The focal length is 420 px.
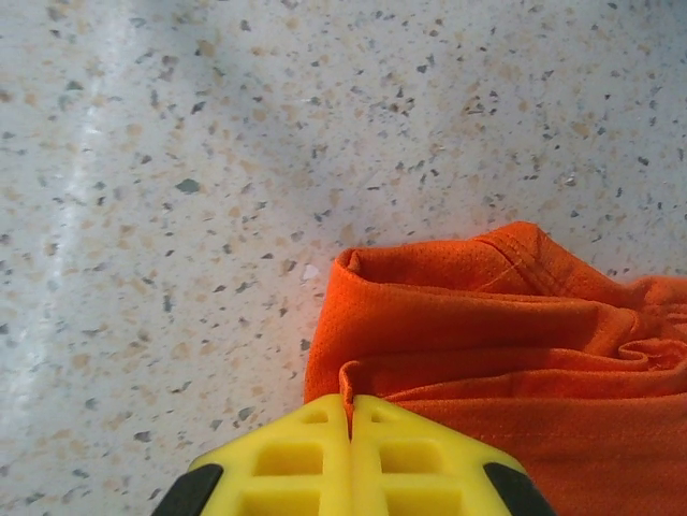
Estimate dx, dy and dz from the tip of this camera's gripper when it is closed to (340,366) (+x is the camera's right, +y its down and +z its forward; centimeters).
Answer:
(-0.2, -0.9, 1.3)

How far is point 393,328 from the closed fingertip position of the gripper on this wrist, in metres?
0.024

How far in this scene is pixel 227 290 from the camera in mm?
104

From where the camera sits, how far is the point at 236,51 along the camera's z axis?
0.100 meters

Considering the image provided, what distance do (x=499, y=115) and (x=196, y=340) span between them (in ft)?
0.328

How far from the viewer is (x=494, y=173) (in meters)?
0.117

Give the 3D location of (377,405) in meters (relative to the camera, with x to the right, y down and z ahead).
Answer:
(0.006, 0.029, 0.084)

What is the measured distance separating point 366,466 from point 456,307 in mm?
54

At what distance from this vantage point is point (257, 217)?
10.4 cm

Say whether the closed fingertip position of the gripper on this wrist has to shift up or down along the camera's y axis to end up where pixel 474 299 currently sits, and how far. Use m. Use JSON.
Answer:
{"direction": "up", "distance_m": 0.025}

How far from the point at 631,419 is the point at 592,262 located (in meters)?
0.045

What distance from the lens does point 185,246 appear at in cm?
10.1

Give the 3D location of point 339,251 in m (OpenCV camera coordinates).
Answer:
(-0.001, -0.003, 0.109)

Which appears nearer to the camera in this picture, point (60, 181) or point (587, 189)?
point (60, 181)

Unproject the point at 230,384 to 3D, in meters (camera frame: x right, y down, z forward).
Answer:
(-0.029, 0.031, 0.106)

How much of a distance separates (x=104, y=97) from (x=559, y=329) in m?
0.129

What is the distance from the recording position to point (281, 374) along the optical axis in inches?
4.26

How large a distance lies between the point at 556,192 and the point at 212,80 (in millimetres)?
99

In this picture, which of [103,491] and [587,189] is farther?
[587,189]

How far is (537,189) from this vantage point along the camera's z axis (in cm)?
12.0

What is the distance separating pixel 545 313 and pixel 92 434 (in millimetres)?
118

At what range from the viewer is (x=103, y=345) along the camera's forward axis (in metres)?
0.098

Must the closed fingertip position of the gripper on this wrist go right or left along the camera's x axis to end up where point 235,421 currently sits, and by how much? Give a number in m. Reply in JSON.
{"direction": "left", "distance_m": 0.029}

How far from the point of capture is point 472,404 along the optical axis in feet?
0.356

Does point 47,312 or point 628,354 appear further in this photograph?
point 628,354
